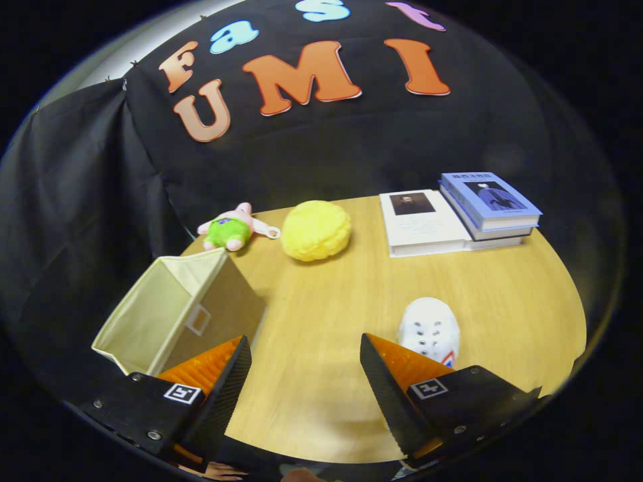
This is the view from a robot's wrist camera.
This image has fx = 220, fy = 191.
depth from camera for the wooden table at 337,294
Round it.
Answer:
0.41 m
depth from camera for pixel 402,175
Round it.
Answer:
0.75 m
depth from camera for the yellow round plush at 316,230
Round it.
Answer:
0.45 m
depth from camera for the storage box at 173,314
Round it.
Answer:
0.36 m
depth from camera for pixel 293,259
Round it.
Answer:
0.55 m
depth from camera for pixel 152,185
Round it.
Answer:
0.89 m
